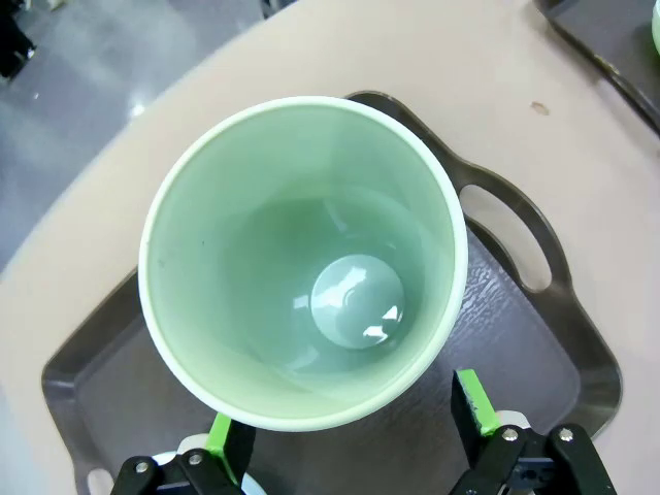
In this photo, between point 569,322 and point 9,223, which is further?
point 9,223

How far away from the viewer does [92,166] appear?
0.286 m

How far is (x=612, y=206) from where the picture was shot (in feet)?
0.801

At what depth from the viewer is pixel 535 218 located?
23.2 cm

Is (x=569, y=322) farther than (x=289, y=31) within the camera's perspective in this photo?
No

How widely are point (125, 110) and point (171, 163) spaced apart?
4.733ft

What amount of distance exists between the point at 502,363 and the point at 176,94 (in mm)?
335

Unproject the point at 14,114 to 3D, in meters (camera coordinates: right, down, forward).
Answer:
(-1.769, -0.805, 1.506)

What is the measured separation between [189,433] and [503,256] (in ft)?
0.820

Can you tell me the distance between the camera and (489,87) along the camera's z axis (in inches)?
10.72

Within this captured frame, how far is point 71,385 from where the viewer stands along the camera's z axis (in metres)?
0.244

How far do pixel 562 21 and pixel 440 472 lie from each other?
418mm

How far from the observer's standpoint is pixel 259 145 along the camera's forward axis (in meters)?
0.106

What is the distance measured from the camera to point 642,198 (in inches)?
9.56

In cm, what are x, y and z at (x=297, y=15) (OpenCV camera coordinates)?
(-2.4, -22.4, 30.0)

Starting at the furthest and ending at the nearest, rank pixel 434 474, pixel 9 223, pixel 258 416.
1. pixel 9 223
2. pixel 434 474
3. pixel 258 416

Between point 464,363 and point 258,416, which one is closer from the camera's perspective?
point 258,416

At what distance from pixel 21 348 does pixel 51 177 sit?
1527 millimetres

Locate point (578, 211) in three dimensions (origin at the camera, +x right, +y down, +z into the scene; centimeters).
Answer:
(20.0, -3.4, 24.6)

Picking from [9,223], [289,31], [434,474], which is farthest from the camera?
[9,223]

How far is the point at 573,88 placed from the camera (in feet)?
0.877

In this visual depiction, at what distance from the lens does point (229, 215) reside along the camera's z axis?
0.121 m

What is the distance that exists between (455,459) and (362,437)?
66mm
